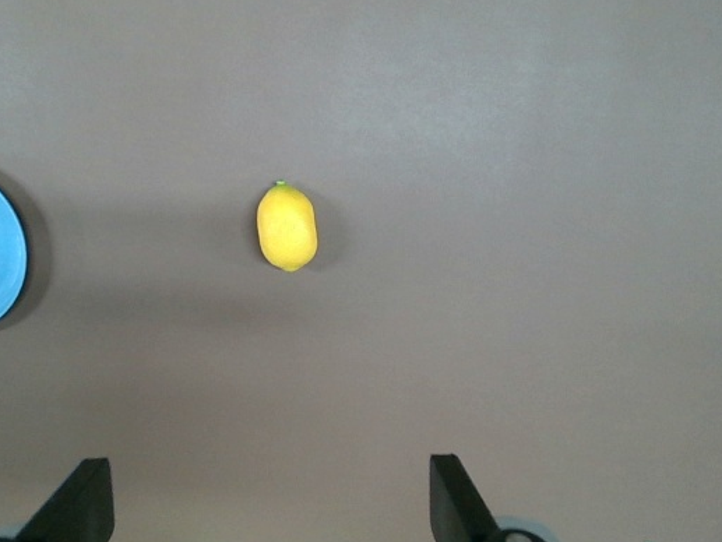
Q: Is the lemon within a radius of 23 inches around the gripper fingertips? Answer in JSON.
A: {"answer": true}
